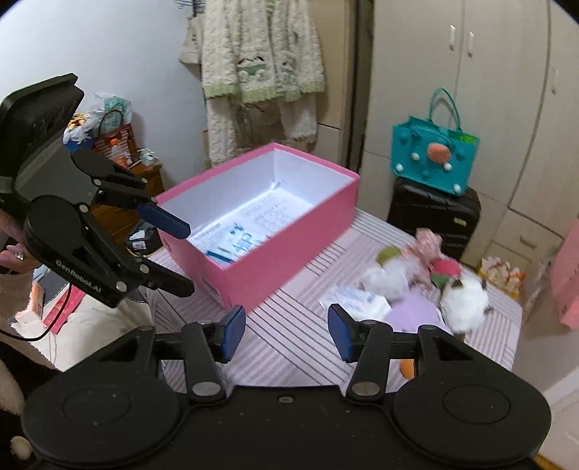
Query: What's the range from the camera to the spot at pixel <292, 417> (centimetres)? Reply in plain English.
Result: Along the camera's viewing axis, the spot at pixel <292, 417> is 5.1 centimetres out.
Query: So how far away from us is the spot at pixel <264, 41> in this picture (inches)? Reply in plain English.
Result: In this image, the depth of the spot at pixel <264, 41> is roughly 31.0 inches.
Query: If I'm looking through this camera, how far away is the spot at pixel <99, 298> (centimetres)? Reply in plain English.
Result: The camera is separated from the spot at pixel <99, 298> by 12.9 centimetres.
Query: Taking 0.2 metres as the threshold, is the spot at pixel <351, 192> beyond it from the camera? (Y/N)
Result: Y
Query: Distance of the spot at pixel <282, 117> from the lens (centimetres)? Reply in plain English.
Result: Relative to the camera, the spot at pixel <282, 117> sits at a depth of 121.6 centimetres.
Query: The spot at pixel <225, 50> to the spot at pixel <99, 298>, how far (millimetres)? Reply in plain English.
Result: A string stretched from the spot at pixel <225, 50> to the spot at pixel <99, 298> would measure 944 millimetres.
